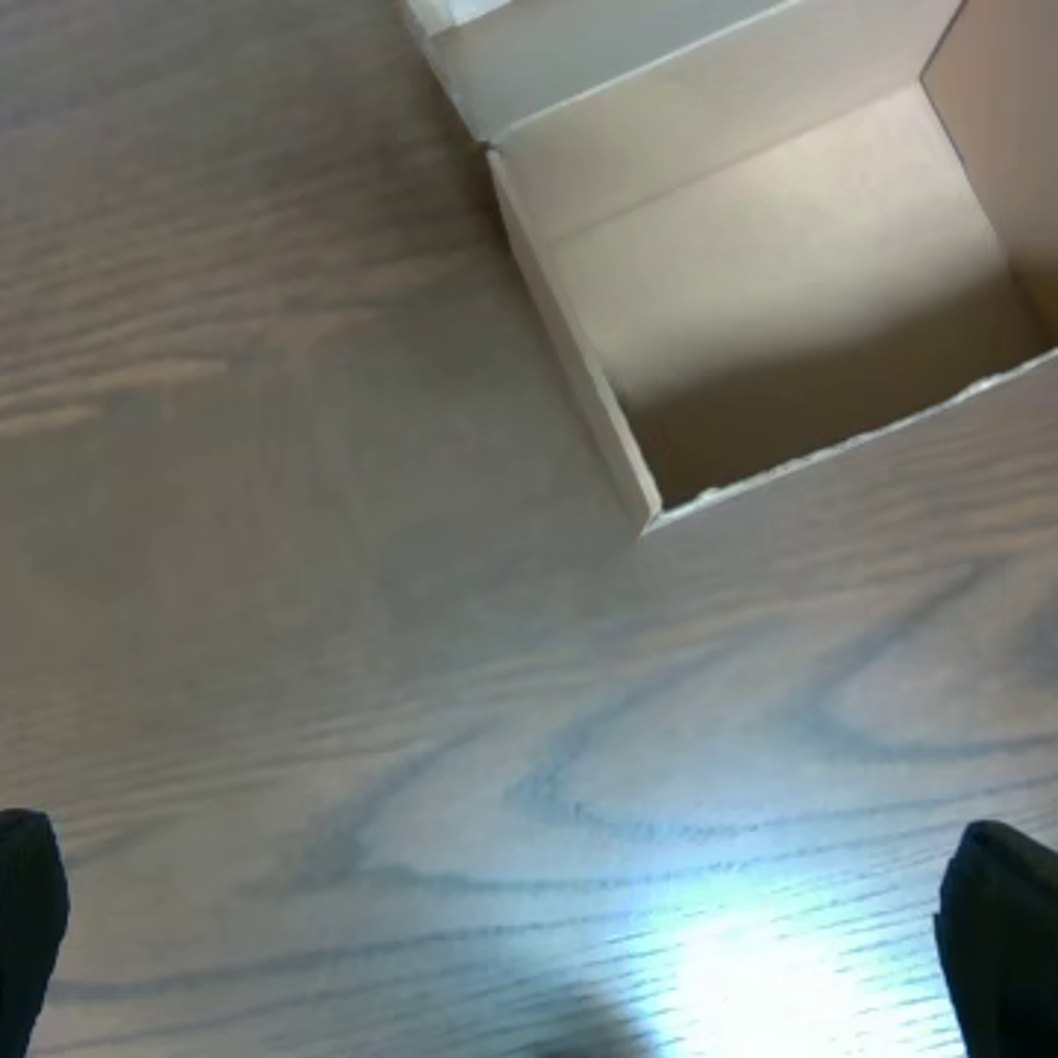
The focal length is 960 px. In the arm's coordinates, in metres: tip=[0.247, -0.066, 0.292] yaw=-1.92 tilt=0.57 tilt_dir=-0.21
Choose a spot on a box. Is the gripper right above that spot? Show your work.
Box: pixel (850, 207)
Where the gripper would land: (555, 690)
Offset right in the image ≈ 0.124 m
Offset up in the image ≈ 0.203 m
Image right, in the arm's axes = (cos(yaw), sin(yaw)) = (cos(-1.92), sin(-1.92)) = (-0.342, -0.940)
Image up, in the arm's axes = (-sin(yaw), cos(yaw)) = (0.940, -0.342)
Move = offset right × image right + offset up × image up = 0.124 × (-0.342, -0.940) + 0.203 × (0.940, -0.342) = (0.148, -0.186) m
Target = tip + move = (0.247, -0.066) + (0.148, -0.186) = (0.395, -0.252) m
Distance to move = √(0.148² + (-0.186)²) = 0.238 m
Lined up (within 0.02 m)? 0.238 ≥ 0.02, so no
